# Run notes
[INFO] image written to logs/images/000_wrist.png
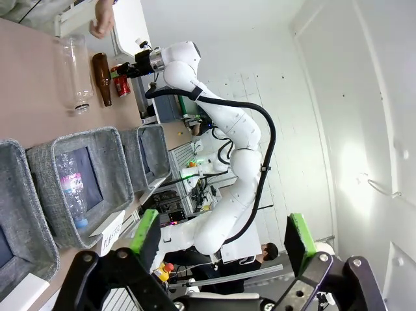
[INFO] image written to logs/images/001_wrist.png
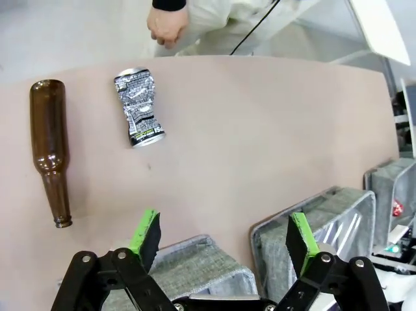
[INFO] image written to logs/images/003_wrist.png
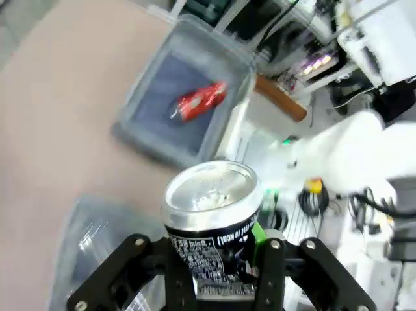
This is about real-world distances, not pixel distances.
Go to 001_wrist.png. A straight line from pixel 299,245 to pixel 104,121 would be 0.3 m long.
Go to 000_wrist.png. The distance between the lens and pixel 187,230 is 0.9 m.
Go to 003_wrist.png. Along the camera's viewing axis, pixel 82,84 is 0.5 m out.
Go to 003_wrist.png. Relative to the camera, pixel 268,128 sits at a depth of 1.7 m.
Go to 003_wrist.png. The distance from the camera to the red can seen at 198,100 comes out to 0.5 m.
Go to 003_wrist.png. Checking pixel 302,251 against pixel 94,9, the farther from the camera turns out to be pixel 94,9.
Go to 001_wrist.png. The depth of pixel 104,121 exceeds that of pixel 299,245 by 0.2 m.
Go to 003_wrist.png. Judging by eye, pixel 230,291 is 0.1 m from the camera.
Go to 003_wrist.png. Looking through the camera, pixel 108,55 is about 0.5 m away.
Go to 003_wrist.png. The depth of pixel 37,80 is 0.4 m.
